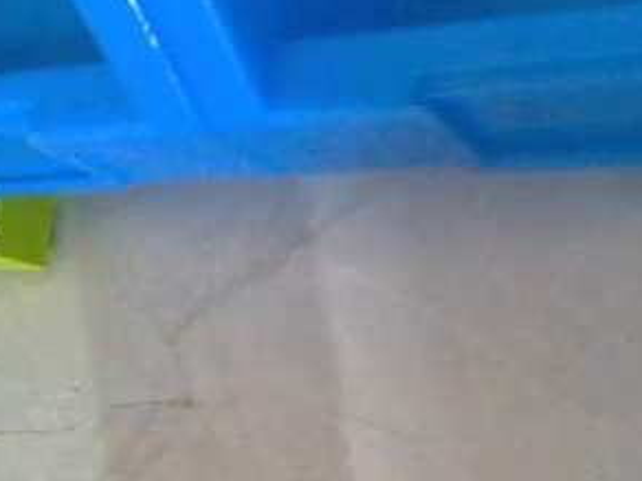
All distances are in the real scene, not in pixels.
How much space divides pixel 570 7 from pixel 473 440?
3.85 inches

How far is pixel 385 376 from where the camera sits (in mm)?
195

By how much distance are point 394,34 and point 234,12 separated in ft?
0.087

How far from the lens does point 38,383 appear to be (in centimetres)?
23.7

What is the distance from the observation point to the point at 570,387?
0.177 meters

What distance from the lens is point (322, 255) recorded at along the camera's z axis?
0.209 metres

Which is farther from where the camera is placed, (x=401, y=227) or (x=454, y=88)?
(x=401, y=227)

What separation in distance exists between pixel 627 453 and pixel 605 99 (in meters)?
0.073

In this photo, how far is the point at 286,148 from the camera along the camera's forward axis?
0.172m

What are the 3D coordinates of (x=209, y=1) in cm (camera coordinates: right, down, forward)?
(-1.7, -3.7, 14.3)

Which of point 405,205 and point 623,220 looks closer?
point 623,220

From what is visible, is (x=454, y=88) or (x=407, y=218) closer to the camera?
(x=454, y=88)

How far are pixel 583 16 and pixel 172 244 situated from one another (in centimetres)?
12.6

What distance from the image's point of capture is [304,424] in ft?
0.660

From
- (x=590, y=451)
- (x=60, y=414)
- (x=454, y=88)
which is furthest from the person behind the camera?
(x=60, y=414)

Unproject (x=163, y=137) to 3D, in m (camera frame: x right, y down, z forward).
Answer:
(-0.029, -0.019, 0.170)

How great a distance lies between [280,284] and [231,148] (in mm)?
47

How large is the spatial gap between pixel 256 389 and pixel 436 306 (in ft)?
0.161

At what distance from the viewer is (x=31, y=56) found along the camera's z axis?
257 mm

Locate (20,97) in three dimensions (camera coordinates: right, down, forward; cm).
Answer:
(-5.9, -2.8, 18.1)

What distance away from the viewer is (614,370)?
6.83 inches

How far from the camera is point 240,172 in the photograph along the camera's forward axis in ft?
0.624

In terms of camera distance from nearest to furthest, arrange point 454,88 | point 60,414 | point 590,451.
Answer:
point 454,88 → point 590,451 → point 60,414
